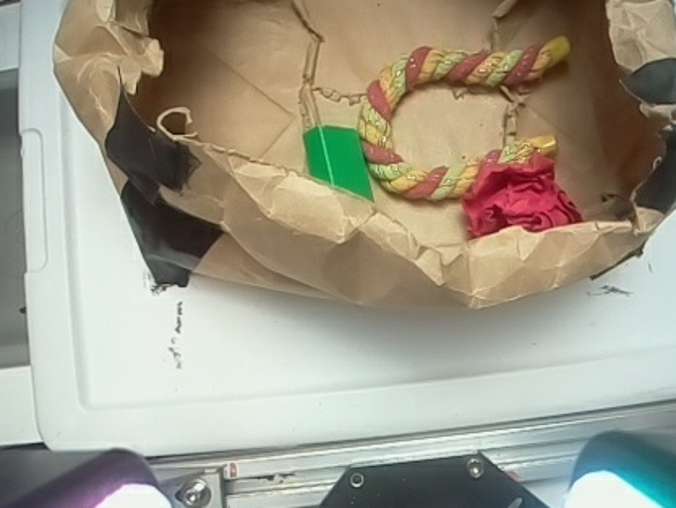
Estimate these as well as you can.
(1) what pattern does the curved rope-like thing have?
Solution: It has twisted strands in red, yellow and light green.
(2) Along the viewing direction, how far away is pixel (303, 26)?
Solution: about 314 mm
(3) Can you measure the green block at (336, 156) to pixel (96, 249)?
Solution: about 143 mm
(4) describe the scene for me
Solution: An open brown paper bag with black patches on its sides lies on a white plastic surface. Inside it are a green block, a curved multicoloured twisted rope-like item and a crumpled red piece of material. Two gripper fingertips show at the bottom corners, with a metal rail between them.
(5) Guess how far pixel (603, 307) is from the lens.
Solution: about 281 mm
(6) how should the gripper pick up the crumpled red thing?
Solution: Pinch it gently from above.
